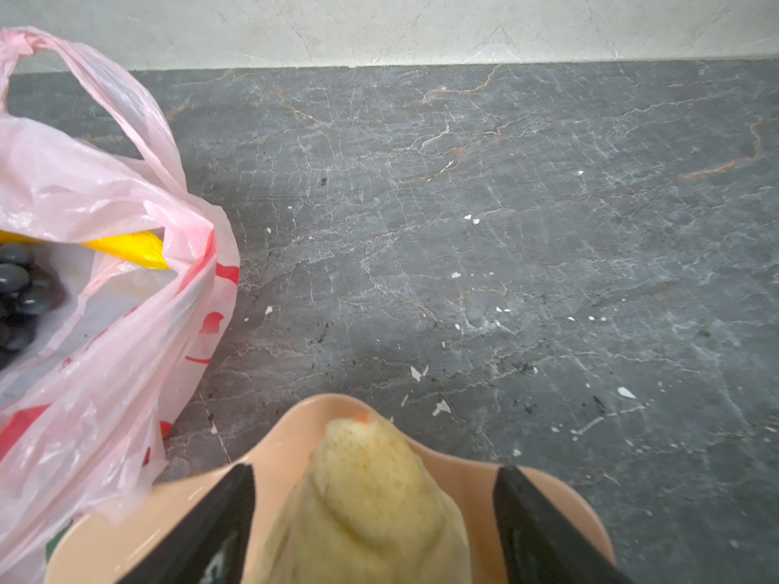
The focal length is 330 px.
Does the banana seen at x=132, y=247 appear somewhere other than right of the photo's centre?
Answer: yes
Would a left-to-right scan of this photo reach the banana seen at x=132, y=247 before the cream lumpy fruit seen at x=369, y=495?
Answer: yes
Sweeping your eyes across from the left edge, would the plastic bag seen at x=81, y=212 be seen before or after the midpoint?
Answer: before
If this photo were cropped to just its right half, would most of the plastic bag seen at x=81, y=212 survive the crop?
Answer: no
